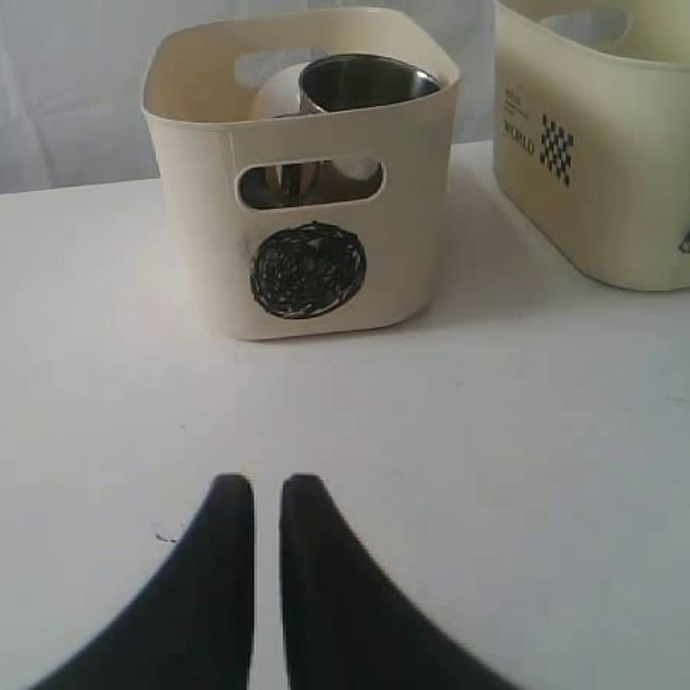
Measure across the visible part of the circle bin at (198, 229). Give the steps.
True size ≈ 15.3 cm
Opposite edges: (166, 189), (450, 157)
Apparent size = sqrt((450 - 166)^2 + (189 - 157)^2) = 286 px
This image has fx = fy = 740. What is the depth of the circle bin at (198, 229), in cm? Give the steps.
Distance = focal length * true size / apparent size = 740 * 15.3 / 286 = 39.6 cm
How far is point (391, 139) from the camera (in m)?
0.371
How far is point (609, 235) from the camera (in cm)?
45.5
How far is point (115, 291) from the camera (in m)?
0.548
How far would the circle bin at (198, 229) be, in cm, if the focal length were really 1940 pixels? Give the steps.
Distance = focal length * true size / apparent size = 1940 * 15.3 / 286 = 103.8 cm
